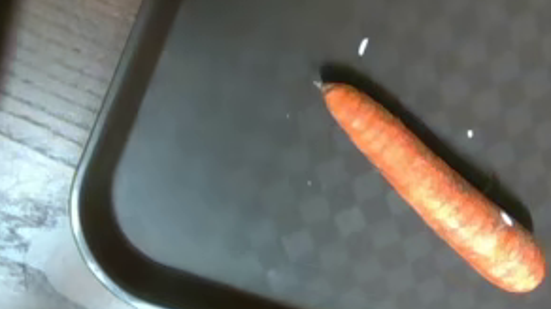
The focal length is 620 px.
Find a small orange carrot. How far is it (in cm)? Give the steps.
Location: (470, 223)
Edges: (412, 205), (446, 165)
Apparent size = √((446 − 412)² + (205 − 165)²) = 52 px
True size ≈ 2.2 cm
Distance from the camera = focal length × true size / apparent size = 620 × 2.2 / 52 = 26.2 cm
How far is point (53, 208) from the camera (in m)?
0.25
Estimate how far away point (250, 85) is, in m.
0.25
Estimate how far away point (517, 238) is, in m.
0.26
